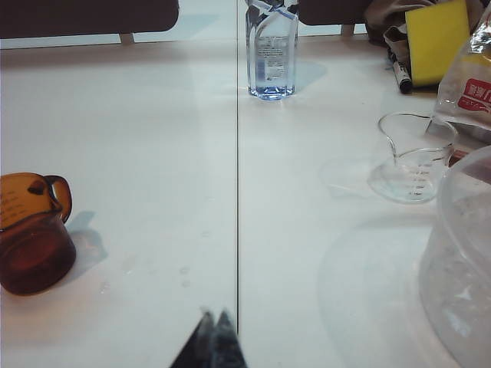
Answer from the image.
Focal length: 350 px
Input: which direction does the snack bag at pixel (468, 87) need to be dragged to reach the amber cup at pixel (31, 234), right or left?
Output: left
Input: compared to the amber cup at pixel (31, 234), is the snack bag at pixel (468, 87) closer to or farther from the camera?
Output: farther
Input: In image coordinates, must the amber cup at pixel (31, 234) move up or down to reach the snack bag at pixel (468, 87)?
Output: up
